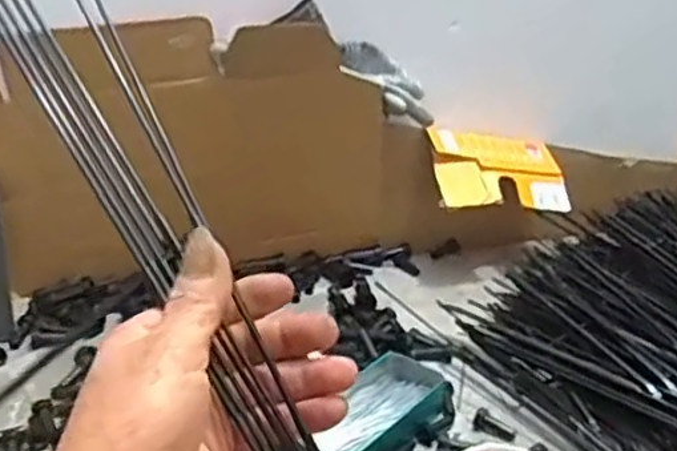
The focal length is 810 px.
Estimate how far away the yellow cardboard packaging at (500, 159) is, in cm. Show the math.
Opposite edges: (433, 169), (563, 174)
Real size ≈ 14.9 cm
Size in the image = √((563 − 433)² + (174 − 169)²) = 130 px
Depth = focal length × real size / size in the image = 810 × 14.9 / 130 = 92.8 cm
